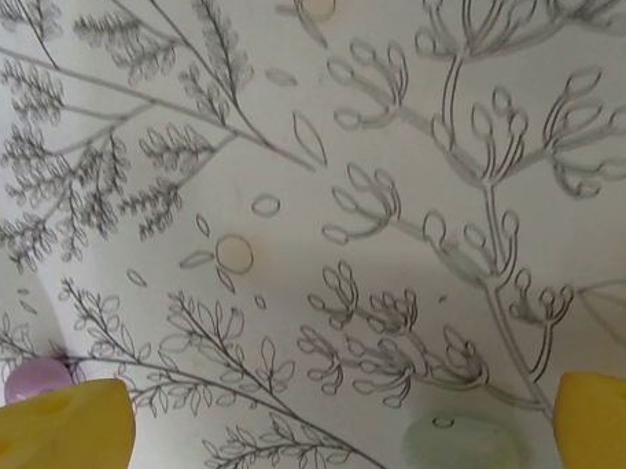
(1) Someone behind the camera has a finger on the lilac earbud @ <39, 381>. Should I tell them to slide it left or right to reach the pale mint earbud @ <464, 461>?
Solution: right
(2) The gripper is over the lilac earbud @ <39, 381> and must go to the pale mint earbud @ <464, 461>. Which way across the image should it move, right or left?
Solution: right
